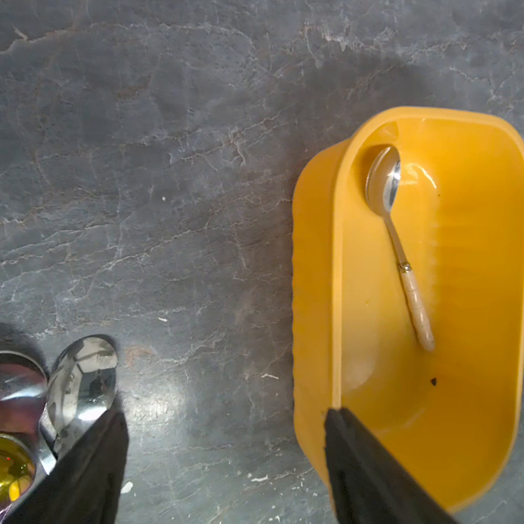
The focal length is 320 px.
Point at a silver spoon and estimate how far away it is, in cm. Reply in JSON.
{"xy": [83, 379], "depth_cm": 19.2}
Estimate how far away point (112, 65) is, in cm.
18.3
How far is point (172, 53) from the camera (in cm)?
19.4
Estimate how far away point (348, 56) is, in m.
0.235
